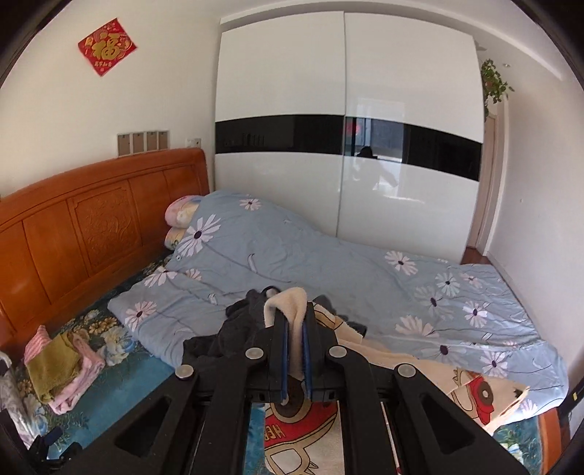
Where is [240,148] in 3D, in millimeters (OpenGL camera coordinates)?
(-400, 801, -1584)

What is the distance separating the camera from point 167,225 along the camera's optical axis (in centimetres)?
118.9

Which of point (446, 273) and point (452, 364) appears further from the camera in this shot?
point (446, 273)

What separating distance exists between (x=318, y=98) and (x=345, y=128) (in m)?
0.28

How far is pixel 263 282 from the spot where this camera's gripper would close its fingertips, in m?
0.82

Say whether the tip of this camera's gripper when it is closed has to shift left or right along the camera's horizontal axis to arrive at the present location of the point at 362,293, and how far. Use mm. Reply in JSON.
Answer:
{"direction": "right", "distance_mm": 293}

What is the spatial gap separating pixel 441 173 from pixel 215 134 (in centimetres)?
172.6

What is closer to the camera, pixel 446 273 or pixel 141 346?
pixel 141 346

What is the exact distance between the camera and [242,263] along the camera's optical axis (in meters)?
0.96

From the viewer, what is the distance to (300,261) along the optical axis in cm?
107.5

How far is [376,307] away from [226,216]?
77.1 centimetres

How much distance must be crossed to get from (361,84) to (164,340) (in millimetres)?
1709

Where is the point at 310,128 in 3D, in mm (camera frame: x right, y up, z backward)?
(125, 843, -1361)

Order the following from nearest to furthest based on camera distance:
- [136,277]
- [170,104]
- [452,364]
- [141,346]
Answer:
[452,364] → [141,346] → [136,277] → [170,104]

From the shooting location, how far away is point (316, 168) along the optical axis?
1470mm

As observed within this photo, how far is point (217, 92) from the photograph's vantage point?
1420 millimetres

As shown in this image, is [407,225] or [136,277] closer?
[136,277]

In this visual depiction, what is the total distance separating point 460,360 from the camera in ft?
1.64

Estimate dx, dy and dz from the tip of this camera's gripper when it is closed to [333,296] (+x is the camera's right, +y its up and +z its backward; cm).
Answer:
(16.4, -13.8, -75.5)

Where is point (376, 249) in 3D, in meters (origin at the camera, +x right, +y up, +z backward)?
(0.499, 0.019, -1.268)

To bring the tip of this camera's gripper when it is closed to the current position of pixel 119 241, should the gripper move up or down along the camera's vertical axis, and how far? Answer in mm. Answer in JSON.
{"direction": "up", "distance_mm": 91}

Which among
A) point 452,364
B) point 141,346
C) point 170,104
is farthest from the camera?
point 170,104

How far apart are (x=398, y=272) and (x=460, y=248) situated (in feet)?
2.58

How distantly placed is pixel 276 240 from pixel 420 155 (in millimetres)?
1103

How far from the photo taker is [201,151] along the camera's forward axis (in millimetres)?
1397

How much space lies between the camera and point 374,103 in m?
1.16
